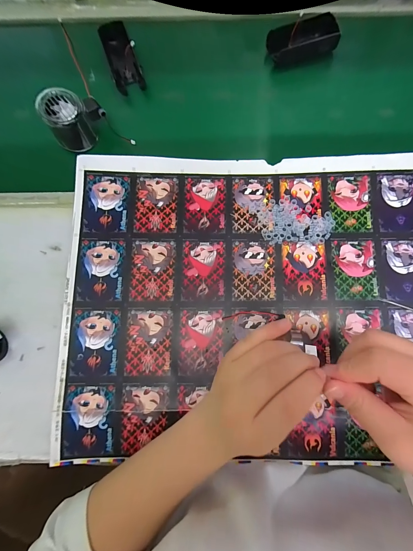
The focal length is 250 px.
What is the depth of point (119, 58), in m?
0.364
